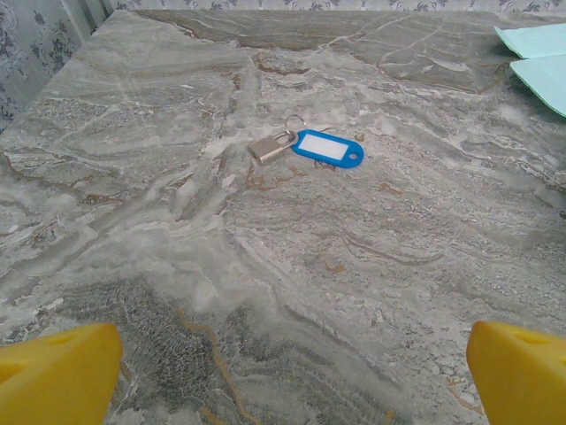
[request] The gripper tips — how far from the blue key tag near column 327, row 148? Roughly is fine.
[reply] The blue key tag near column 327, row 148 is 6 in away.
